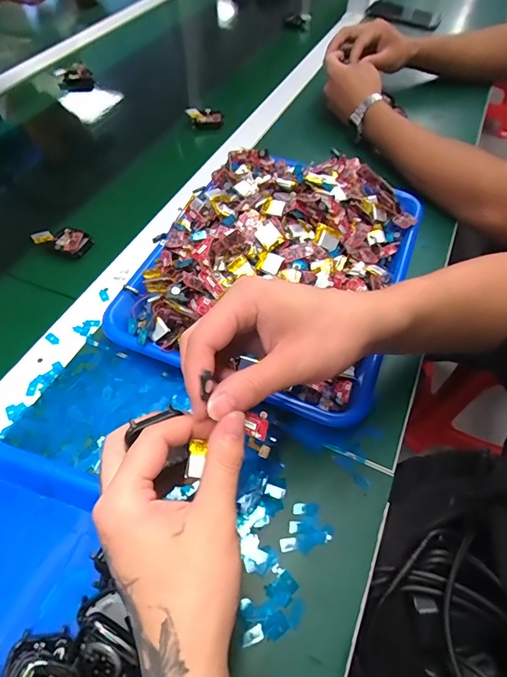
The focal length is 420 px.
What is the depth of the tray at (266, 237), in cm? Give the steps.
Edge pixels: (105, 310), (369, 411)
True size: about 29.2 cm
Size in the image = sqrt((369 - 105)^2 + (411 - 310)^2) = 283 px
Depth = focal length * true size / size in the image = 420 * 29.2 / 283 = 43.3 cm
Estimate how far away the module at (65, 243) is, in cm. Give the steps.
Edge pixels: (31, 234), (86, 252)
True size: about 6.6 cm
Size in the image = sqrt((86 - 31)^2 + (252 - 234)^2) = 58 px
Depth = focal length * true size / size in the image = 420 * 6.6 / 58 = 47.8 cm
